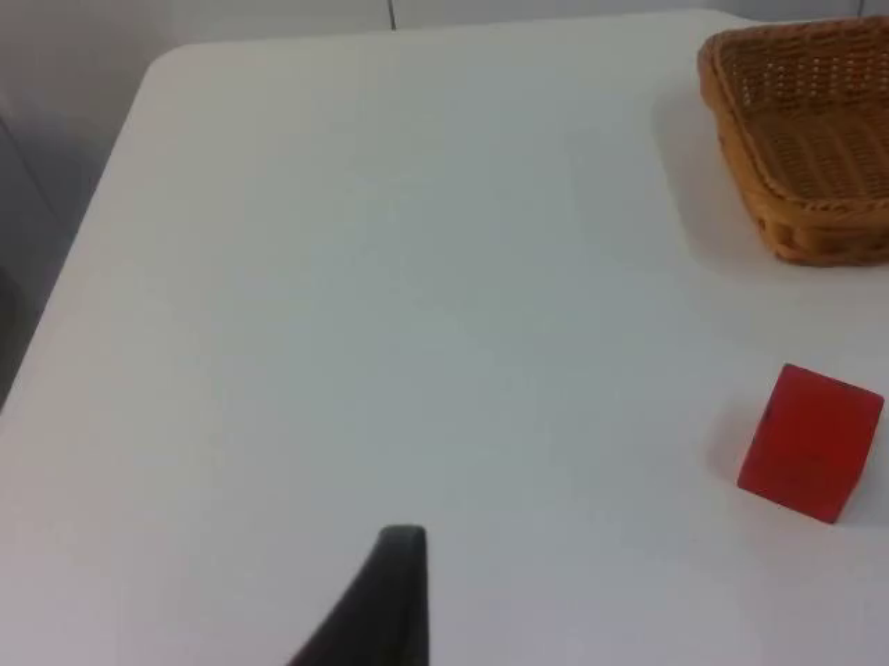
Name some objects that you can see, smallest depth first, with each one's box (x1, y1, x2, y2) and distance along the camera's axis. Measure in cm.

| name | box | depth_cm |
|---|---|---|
| red block | [738, 365, 883, 523] | 39.5 |
| brown wicker basket | [699, 17, 889, 265] | 60.6 |

